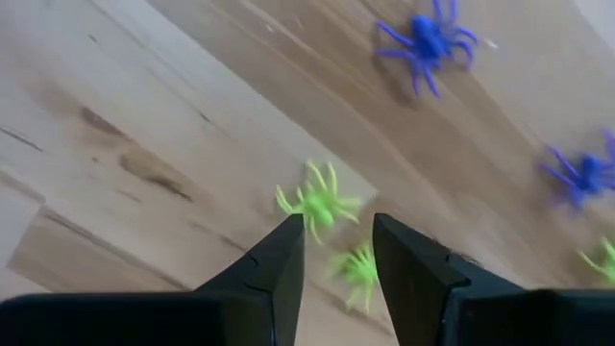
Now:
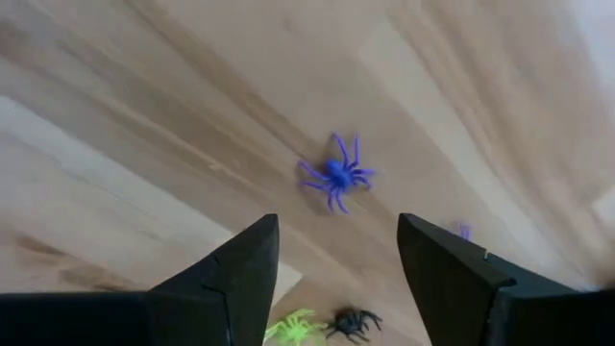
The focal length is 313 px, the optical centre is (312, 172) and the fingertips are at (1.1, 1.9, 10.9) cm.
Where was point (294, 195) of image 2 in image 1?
[369, 72]
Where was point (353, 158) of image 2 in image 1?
[448, 11]
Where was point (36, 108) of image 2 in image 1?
out of view
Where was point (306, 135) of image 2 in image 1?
out of view
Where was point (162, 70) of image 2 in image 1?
out of view
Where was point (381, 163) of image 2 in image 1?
[489, 30]
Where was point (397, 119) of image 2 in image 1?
out of view
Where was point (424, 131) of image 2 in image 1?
out of view
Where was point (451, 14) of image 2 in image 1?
out of view
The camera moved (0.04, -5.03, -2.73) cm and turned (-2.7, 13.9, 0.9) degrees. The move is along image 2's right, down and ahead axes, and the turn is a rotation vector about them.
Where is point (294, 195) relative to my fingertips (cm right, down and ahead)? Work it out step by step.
Match in image 1: (369, 72)
Lens distortion: small
Corrected for the turn = (369, 72) rotated by (2.7, -13.9, -0.9) degrees = (291, 57)
Parallax in y = 57 − 195 = -138 px
Pixels from centre = 57 − 172 = -115 px
Depth = (focal length × move down − pixels from centre × move ahead) ÷ parallax = (313 × (-5.03) − (-115) × (-2.73)) ÷ (-138) = (-1574.39 − 313.95) ÷ (-138) = -1888.34 ÷ (-138) = 13.7 cm
Right of the camera = (x − centre x) × depth ÷ focal length = (294 − 312) × 13.7 ÷ 313 = -0.8 cm
Down from the camera = (y − centre y) × depth ÷ focal length = (195 − 172) × 13.7 ÷ 313 = 1.0 cm
Offset = (right, down, depth) − fingertips = (-0.8, 1.0, 13.7) − (1.1, 1.9, 10.9) = (-1.9, -0.9, 2.8) cm
Between the fingers? no
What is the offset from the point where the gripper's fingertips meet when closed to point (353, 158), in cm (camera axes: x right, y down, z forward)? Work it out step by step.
Match in image 1: (448, 11)
Lens distortion: small
Corrected for the turn = (448, 11) rotated by (2.7, -13.9, -0.9) degrees = (365, 3)
Parallax in y = 3 − 158 = -155 px
Pixels from centre = 3 − 172 = -169 px
Depth = (focal length × move down − pixels from centre × move ahead) ÷ parallax = (313 × (-5.03) − (-169) × (-2.73)) ÷ (-155) = (-1574.39 − 461.37) ÷ (-155) = -2035.76 ÷ (-155) = 13.1 cm
Right of the camera = (x − centre x) × depth ÷ focal length = (353 − 312) × 13.1 ÷ 313 = 1.7 cm
Down from the camera = (y − centre y) × depth ÷ focal length = (158 − 172) × 13.1 ÷ 313 = -0.6 cm
Offset = (right, down, depth) − fingertips = (1.7, -0.6, 13.1) − (1.1, 1.9, 10.9) = (0.6, -2.5, 2.2) cm
Between the fingers? no
